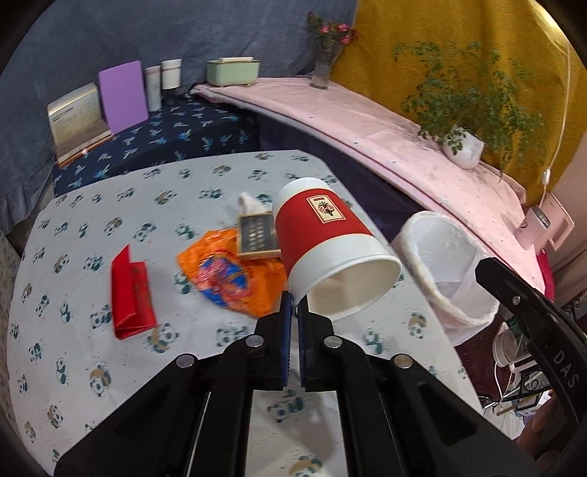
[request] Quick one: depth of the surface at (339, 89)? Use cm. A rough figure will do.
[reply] 101 cm
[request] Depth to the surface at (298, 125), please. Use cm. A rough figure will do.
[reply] 55 cm
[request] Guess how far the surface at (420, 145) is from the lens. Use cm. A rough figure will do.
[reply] 65 cm
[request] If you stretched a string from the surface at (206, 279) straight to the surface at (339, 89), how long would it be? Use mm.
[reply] 1202 mm
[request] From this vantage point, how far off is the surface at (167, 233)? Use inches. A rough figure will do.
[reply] 11 in
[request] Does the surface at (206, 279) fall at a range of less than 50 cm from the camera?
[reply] yep
